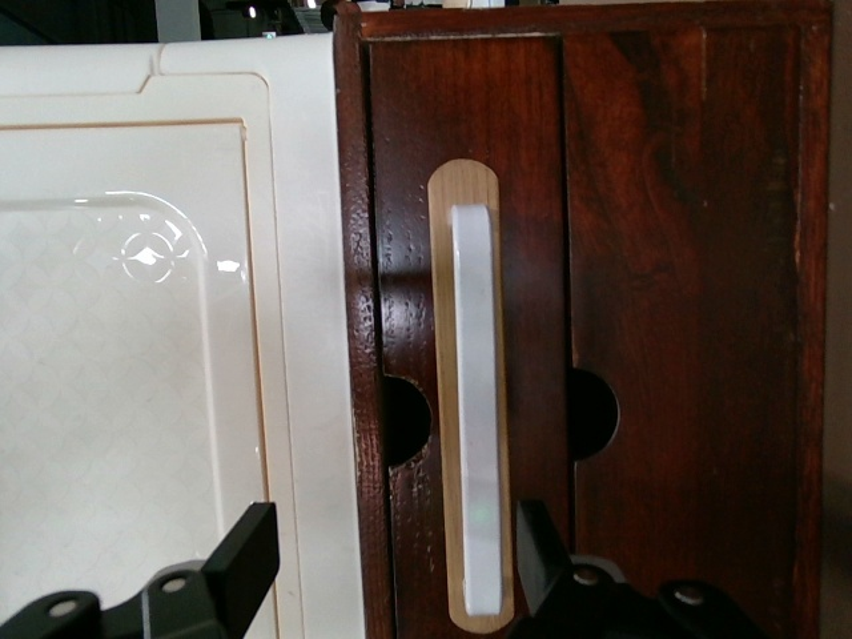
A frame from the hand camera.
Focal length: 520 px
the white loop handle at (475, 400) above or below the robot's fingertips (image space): above
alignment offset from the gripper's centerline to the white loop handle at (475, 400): right: 2.9 cm; up: 2.0 cm
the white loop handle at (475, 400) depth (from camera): 19.1 cm
